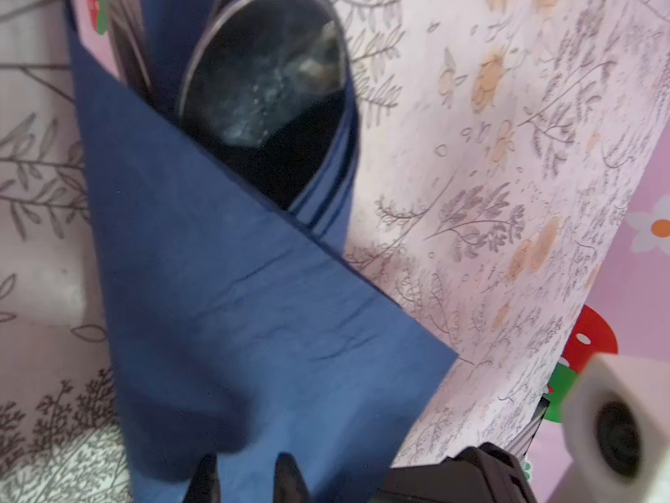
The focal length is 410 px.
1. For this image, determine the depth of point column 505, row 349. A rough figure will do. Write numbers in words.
fourteen inches
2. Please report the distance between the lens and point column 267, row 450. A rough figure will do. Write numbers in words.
five inches
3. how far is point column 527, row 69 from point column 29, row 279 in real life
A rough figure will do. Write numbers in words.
eight inches
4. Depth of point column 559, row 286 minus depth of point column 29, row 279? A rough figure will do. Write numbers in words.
thirteen inches
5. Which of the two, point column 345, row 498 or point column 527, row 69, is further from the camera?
point column 527, row 69
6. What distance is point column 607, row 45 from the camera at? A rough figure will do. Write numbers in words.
ten inches
